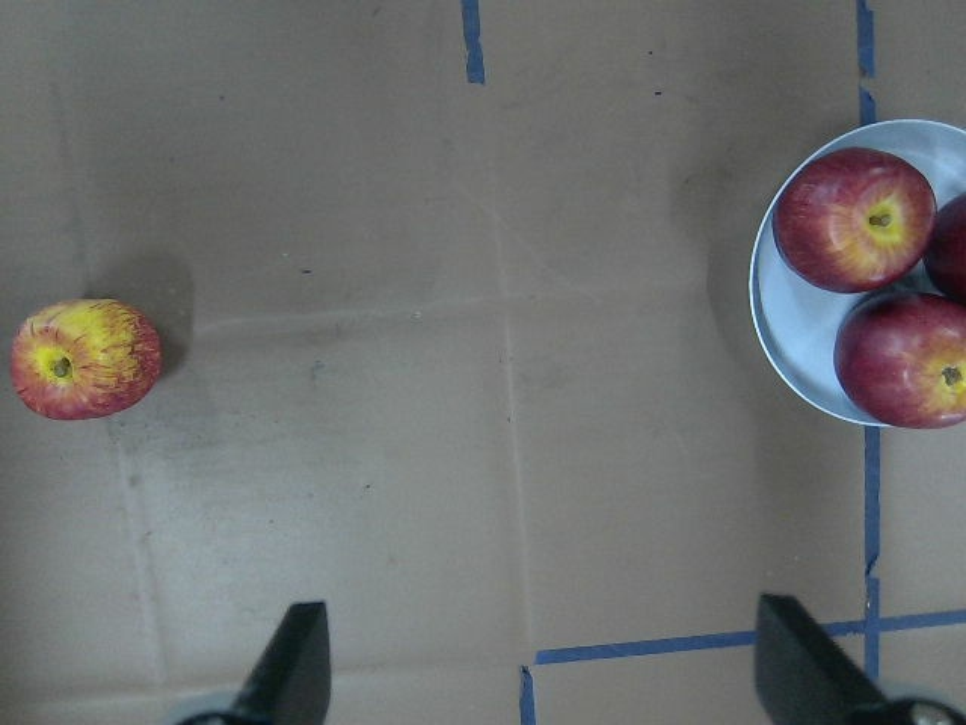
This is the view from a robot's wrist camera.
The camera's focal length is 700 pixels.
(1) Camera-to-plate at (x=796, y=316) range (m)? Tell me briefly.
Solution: The plate at (x=796, y=316) is at a depth of 0.434 meters.
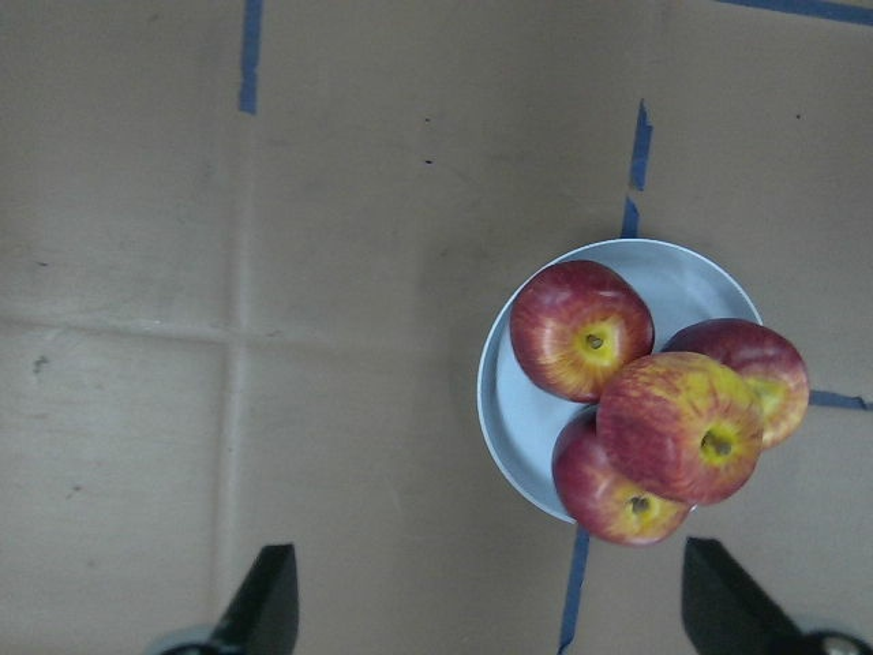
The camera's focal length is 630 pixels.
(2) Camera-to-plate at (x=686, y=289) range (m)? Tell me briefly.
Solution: The plate at (x=686, y=289) is at a depth of 0.389 meters.
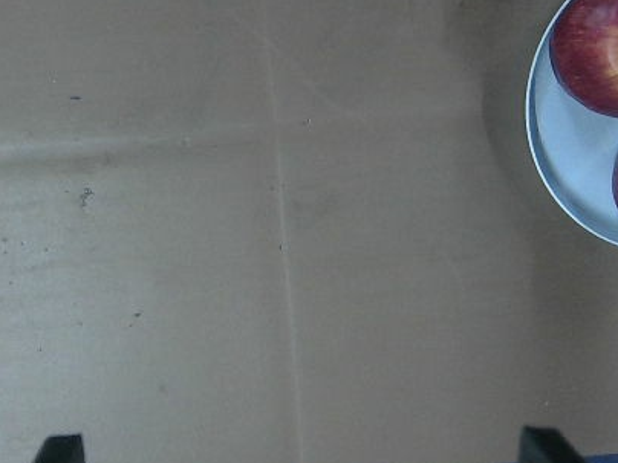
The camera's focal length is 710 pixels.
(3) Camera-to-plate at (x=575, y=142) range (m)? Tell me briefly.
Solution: The plate at (x=575, y=142) is at a depth of 0.431 meters.
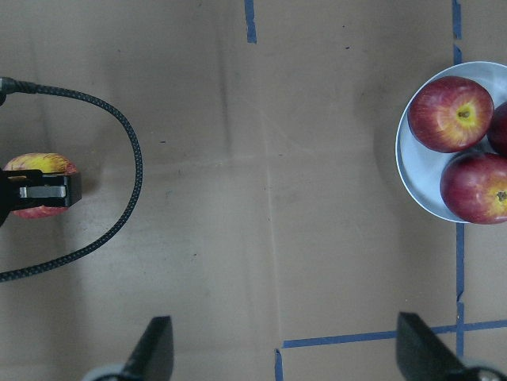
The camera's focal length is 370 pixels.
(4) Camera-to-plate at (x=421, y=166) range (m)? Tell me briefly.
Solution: The plate at (x=421, y=166) is at a depth of 0.434 meters.
